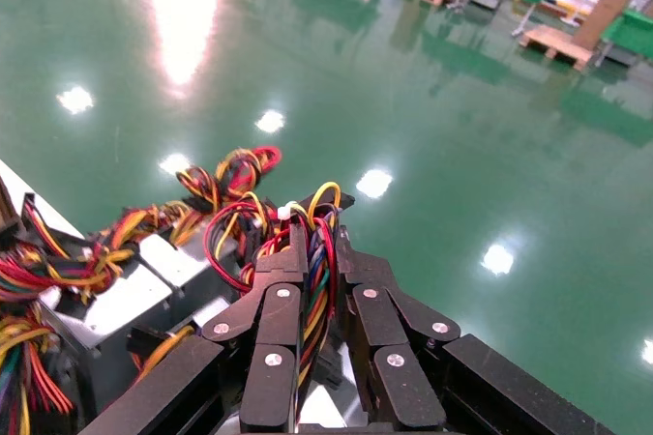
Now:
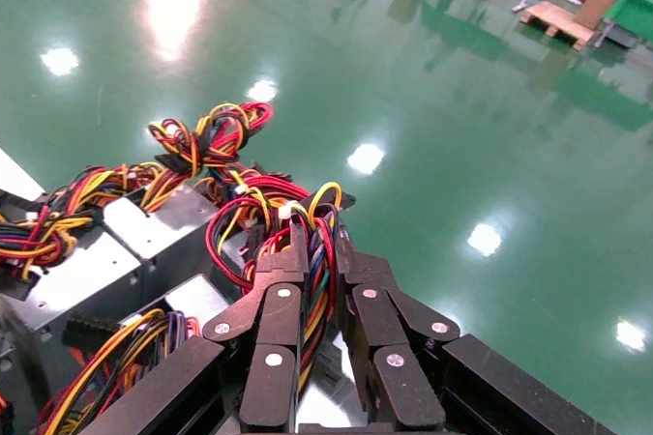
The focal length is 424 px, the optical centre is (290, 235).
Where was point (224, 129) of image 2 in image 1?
[240, 172]
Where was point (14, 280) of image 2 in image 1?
[76, 304]
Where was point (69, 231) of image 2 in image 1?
[116, 263]
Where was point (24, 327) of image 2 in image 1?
[80, 345]
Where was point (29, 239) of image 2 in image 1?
[88, 270]
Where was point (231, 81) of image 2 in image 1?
[241, 116]
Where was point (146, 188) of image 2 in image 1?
[174, 225]
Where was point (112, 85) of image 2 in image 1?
[129, 124]
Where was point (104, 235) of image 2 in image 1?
[140, 266]
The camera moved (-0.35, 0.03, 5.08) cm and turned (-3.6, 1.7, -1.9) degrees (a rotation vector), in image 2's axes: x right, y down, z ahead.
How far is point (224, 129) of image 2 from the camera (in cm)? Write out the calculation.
In image 1: (240, 172)
Lens distortion: small
With the camera's turn undone = (240, 172) rotated by (3.6, -1.7, 1.9) degrees = (229, 142)
Disparity in y = 142 - 129 = 13 px
Pixels from centre = 142 - 235 = -93 px
Depth = (focal length × move down - pixels from centre × move ahead) / disparity = (424 × 0.03 - (-93) × 5.08) / 13 = (12.72 - (-472.44)) / 13 = 485.16 / 13 = 37.3 cm
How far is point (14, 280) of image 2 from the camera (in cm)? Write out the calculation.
In image 1: (76, 304)
Lens distortion: small
With the camera's turn undone = (76, 304) rotated by (3.6, -1.7, 1.9) degrees = (60, 270)
Disparity in x = 60 - 14 = 46 px
Pixels from centre = 60 - 290 = -230 px
Depth = (focal length × move right - pixels from centre × move ahead) / disparity = (424 × (-0.35) - (-230) × 5.08) / 46 = (-148.4 - (-1168.4)) / 46 = 1020 / 46 = 22.2 cm
